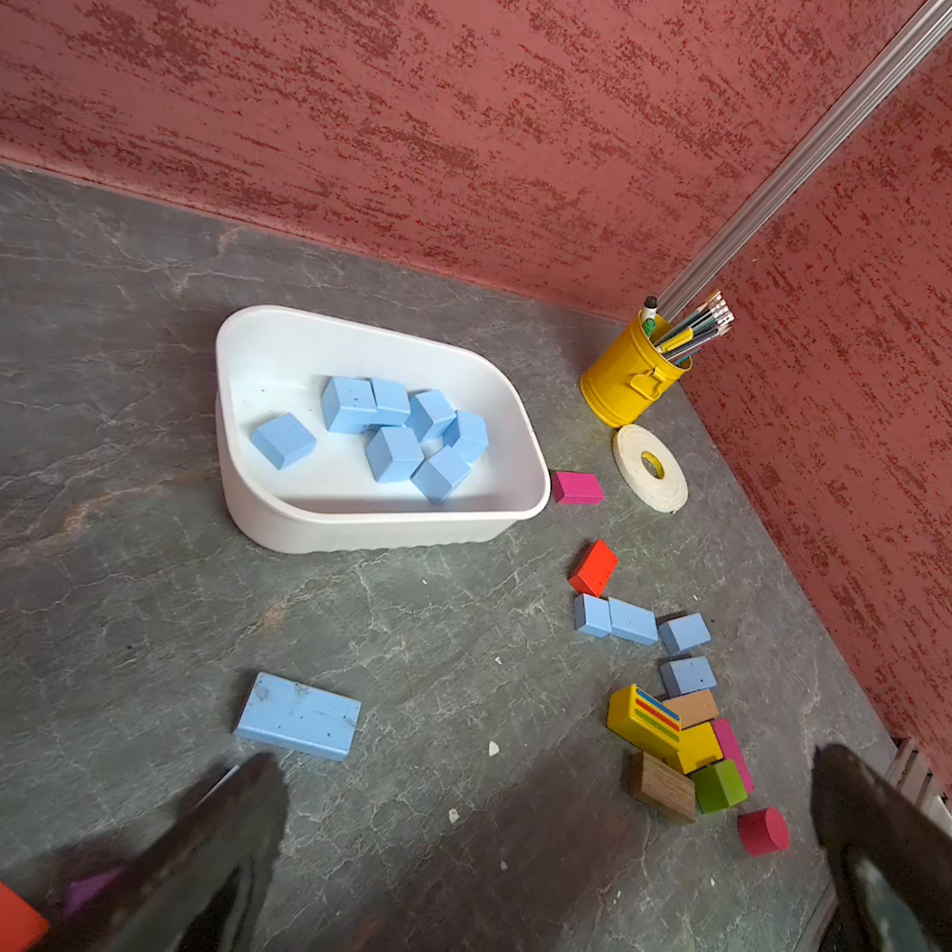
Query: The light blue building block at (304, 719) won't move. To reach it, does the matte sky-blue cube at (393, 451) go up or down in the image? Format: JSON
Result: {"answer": "down"}
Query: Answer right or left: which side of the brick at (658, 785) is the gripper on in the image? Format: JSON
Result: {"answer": "left"}
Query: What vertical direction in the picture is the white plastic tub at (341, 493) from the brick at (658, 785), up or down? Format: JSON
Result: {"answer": "up"}
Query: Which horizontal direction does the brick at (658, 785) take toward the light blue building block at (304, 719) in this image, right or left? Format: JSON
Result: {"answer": "left"}
